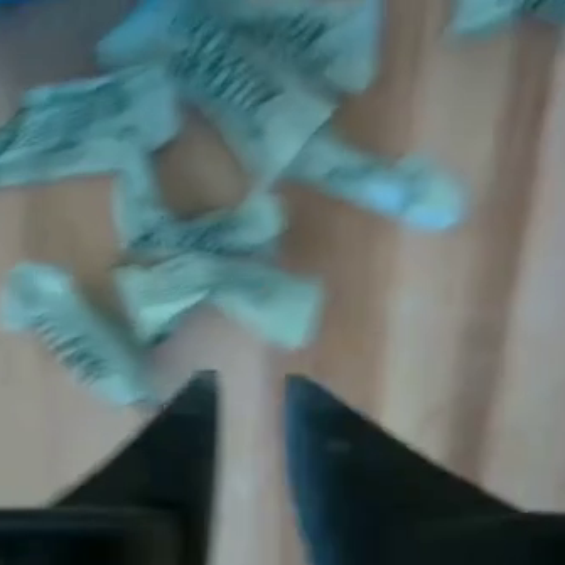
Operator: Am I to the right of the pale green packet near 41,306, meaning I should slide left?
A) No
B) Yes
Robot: B
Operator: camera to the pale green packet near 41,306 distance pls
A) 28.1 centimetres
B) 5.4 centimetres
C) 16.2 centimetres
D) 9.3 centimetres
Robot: C
